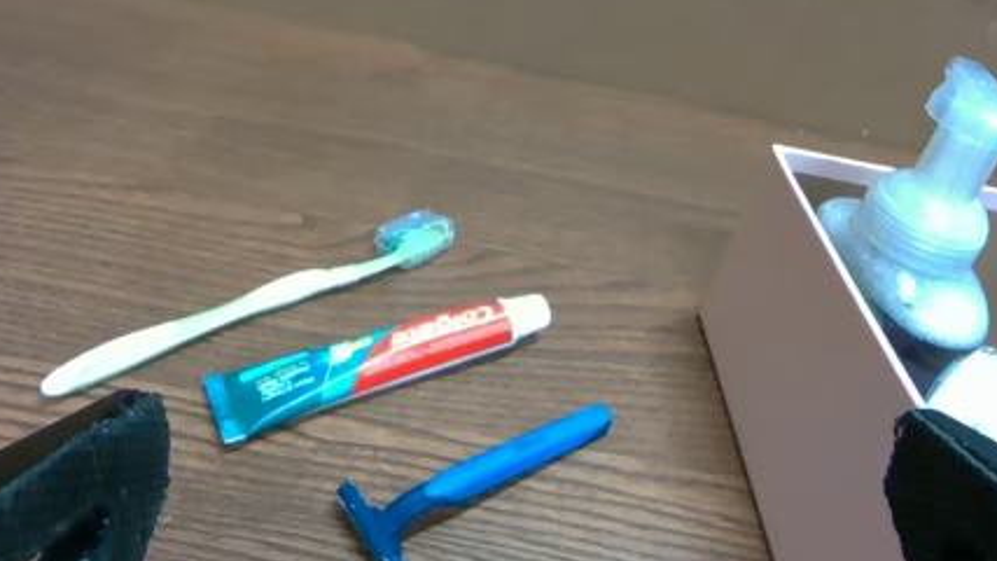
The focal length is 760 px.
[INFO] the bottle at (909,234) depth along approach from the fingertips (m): 0.159
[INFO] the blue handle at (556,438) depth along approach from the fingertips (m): 0.146
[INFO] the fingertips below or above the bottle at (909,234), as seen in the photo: below
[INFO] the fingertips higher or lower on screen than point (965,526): higher
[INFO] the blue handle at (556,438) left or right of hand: right
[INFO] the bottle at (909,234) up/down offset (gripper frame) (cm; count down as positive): 6.6
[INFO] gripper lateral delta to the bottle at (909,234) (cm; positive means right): 13.6
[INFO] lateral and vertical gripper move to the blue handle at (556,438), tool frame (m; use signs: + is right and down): (0.013, 0.150)
